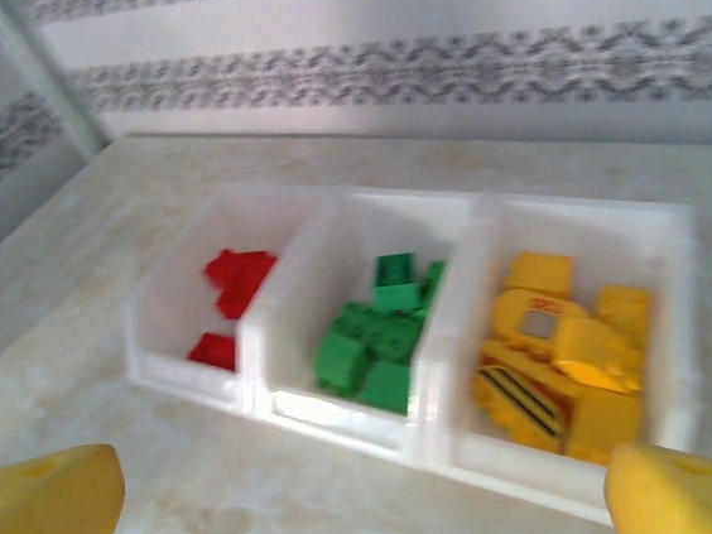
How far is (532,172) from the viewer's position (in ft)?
1.540

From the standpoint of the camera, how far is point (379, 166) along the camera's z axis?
54.2 centimetres

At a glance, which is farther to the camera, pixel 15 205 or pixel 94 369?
pixel 15 205

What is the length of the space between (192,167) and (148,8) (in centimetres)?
19.0

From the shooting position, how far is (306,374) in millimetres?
365

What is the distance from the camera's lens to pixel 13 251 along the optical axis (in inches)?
24.73

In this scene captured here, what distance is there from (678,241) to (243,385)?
0.275 m

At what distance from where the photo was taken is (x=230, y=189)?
0.439m

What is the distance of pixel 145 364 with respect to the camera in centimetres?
37.4

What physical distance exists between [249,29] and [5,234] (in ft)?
1.550

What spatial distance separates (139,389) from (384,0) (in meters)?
0.416

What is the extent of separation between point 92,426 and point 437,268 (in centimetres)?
30.4

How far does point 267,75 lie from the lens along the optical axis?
1.960 feet

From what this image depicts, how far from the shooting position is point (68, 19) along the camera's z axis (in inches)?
26.23

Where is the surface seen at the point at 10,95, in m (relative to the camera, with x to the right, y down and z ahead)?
(-0.489, -0.243, 0.710)

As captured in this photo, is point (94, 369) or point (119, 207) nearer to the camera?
point (94, 369)

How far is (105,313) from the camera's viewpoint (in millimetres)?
493

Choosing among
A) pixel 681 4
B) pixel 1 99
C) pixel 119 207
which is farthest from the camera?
pixel 1 99

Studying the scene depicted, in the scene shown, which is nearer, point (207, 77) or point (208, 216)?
point (208, 216)

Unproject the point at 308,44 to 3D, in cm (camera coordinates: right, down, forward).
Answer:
(-5.1, -24.1, 54.5)

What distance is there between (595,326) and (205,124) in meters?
0.594

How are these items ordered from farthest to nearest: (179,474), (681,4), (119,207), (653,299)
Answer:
1. (119,207)
2. (681,4)
3. (179,474)
4. (653,299)

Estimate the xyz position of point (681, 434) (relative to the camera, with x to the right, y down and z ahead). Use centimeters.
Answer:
(14.6, 7.5, 21.6)
